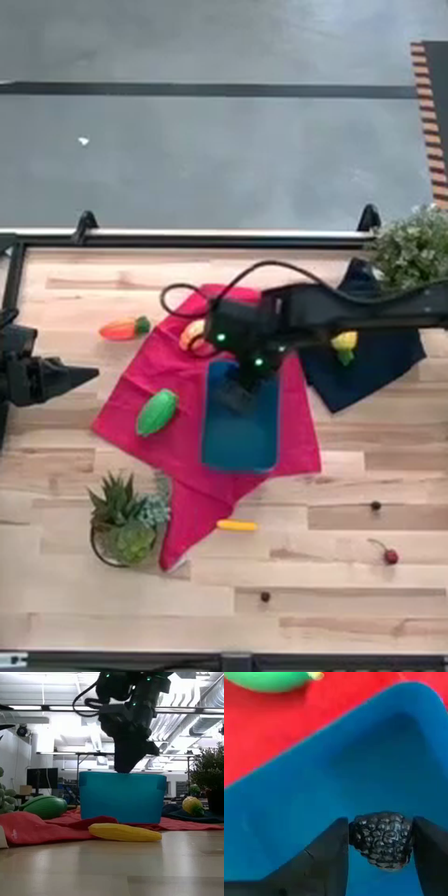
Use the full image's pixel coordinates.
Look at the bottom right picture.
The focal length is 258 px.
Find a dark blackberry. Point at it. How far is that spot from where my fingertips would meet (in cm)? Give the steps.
Where the fingertips would meet: pixel (384, 828), depth ≈ 10.9 cm
Dark blackberry: pixel (380, 838), depth ≈ 9.8 cm
Forward = object depth − fingertip depth = 9.8 − 10.9 = -1.1 cm
Right of the fingertips ≈ -0.3 cm
Down from the fingertips ≈ 0.2 cm
Straight-line distance = √(forward² + right² + down²) = √((-1.1)² + (-0.3)² + 0.2²) = 1.2 cm
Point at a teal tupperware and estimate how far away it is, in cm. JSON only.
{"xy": [299, 791], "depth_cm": 21.3}
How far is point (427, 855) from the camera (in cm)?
8.5
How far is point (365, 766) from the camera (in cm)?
20.1
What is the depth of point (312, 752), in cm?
16.7
